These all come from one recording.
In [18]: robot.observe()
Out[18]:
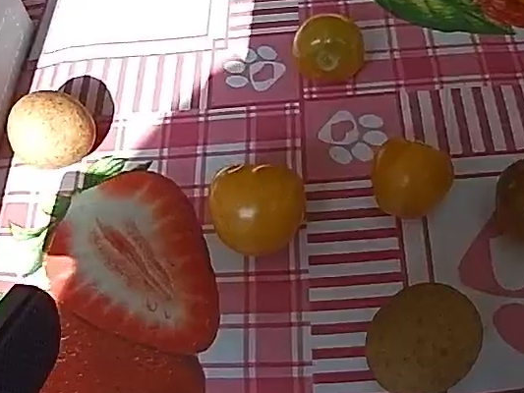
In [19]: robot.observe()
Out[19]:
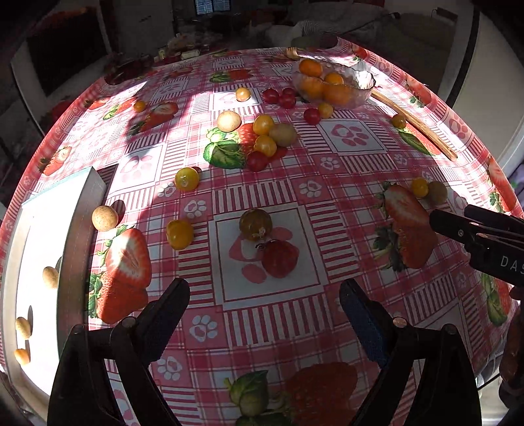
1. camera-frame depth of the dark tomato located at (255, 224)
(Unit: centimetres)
Close to 13.0 cm.
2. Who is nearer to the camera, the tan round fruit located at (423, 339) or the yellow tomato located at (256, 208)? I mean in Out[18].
The tan round fruit is closer to the camera.
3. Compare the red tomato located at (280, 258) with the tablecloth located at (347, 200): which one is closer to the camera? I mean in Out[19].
That's the red tomato.
